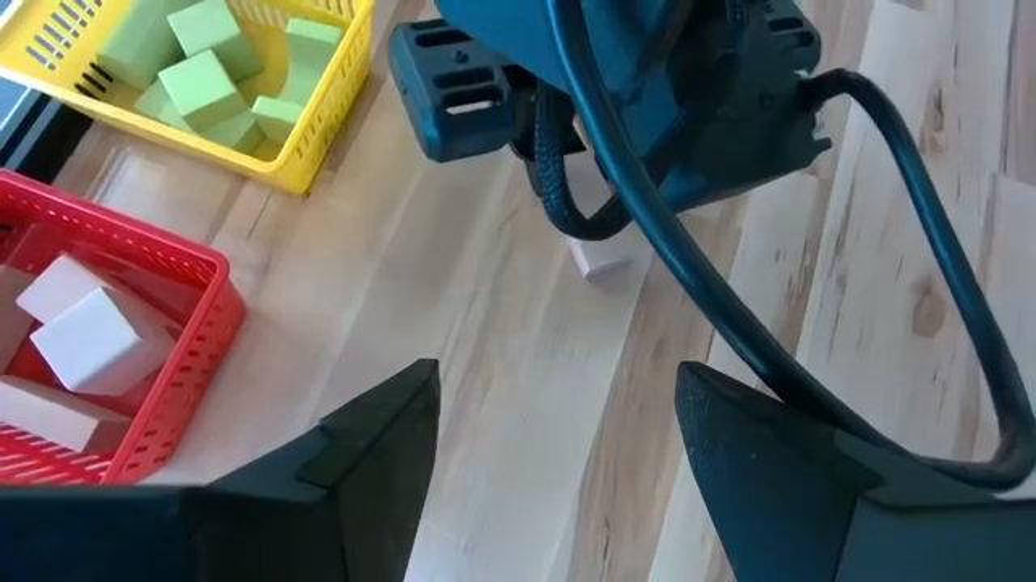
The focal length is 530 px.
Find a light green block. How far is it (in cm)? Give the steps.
Position in the image: (206, 29)
Opposite edges: (190, 55), (241, 30)
Span in the image = sqrt((241 - 190)^2 + (55 - 30)^2) = 57 px
True span ≈ 2.9 cm
Distance from the camera = focal length * true span / span in the image = 530 * 2.9 / 57 = 27.0 cm
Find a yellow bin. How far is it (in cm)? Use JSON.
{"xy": [55, 31], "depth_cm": 25.9}
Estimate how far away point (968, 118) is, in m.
0.319
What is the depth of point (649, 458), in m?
0.260
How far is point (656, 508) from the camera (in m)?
0.254
